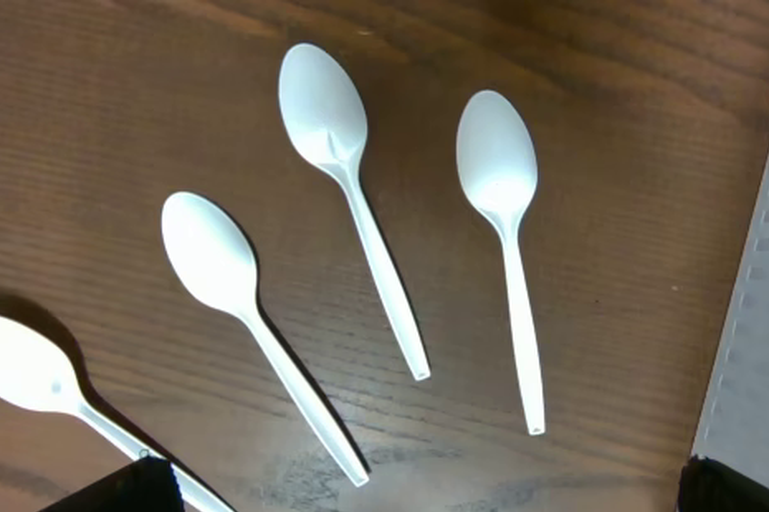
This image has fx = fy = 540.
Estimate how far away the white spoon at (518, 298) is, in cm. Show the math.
Actual span: about 17.0 cm
Endpoints: (484, 91), (541, 433)
Apparent span = sqrt((541 - 484)^2 + (433 - 91)^2) = 347 px
Depth = focal length * actual span / apparent span = 540 * 17.0 / 347 = 26.5 cm
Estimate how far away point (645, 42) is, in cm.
25.4
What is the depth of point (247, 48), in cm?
25.0
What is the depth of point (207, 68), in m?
0.250
